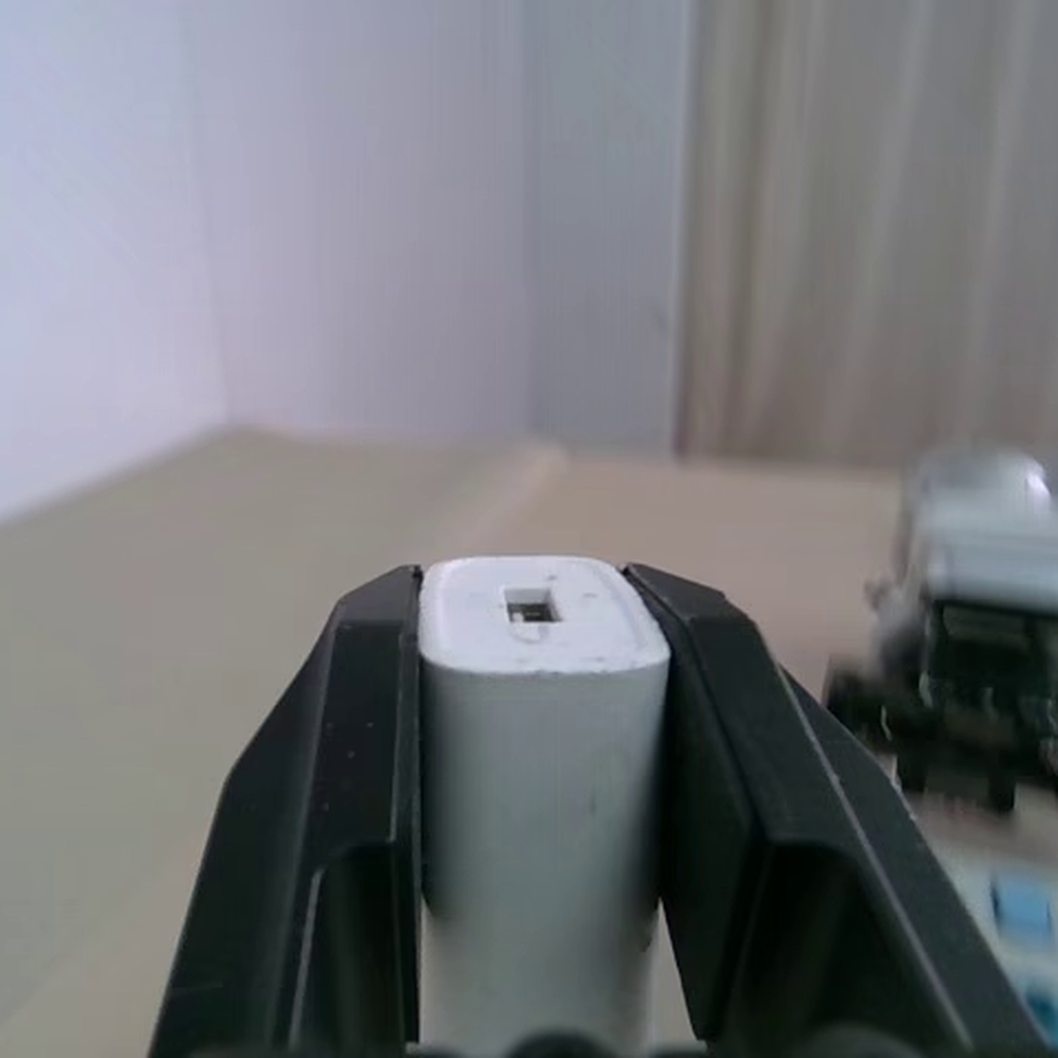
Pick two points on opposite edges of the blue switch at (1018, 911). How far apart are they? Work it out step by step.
Physical size ≈ 1.5 cm
Edges: (995, 911), (1050, 911)
Size in pixels = 1050 − 995 = 55 px
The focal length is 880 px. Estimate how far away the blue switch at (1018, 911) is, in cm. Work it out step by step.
Depth = focal length × physical size / size in pixels = 880 × 1.5 / 55 = 24.0 cm
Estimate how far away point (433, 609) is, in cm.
8.1
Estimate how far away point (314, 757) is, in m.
0.063
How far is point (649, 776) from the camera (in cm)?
7.3
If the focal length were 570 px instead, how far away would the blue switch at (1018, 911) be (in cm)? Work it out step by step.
Depth = focal length × physical size / size in pixels = 570 × 1.5 / 55 = 15.5 cm
